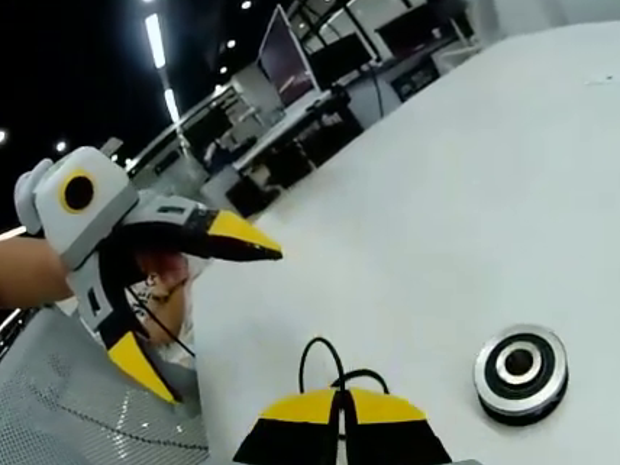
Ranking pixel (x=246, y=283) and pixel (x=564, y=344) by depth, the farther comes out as pixel (x=246, y=283).
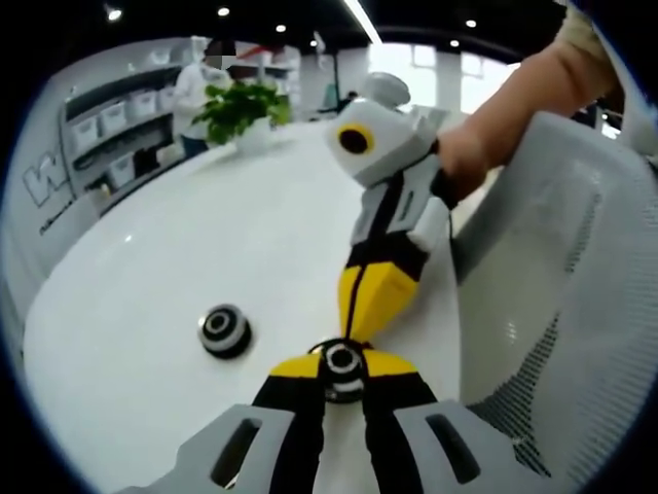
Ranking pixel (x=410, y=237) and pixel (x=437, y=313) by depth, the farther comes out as pixel (x=437, y=313).
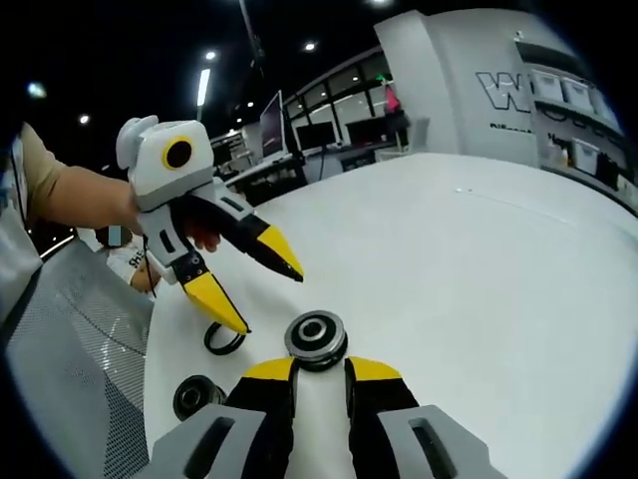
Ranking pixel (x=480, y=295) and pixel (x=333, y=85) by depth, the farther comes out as pixel (x=333, y=85).
